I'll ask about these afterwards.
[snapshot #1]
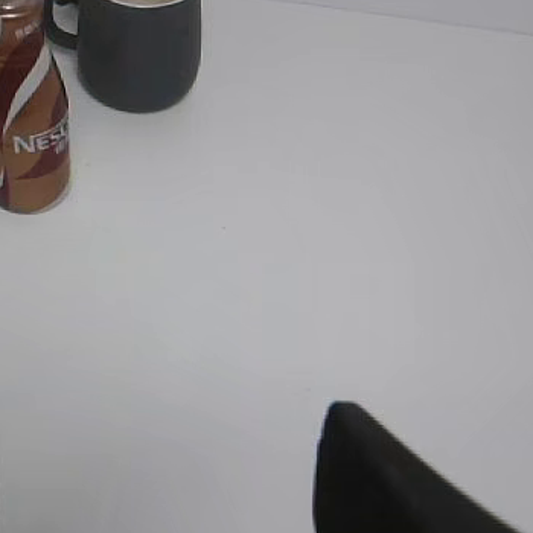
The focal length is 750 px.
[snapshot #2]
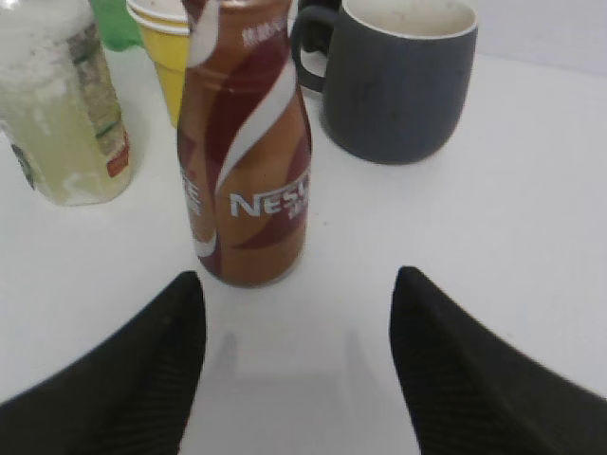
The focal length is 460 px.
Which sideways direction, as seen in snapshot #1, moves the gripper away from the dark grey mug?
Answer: right
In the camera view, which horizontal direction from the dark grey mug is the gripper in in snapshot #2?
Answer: left
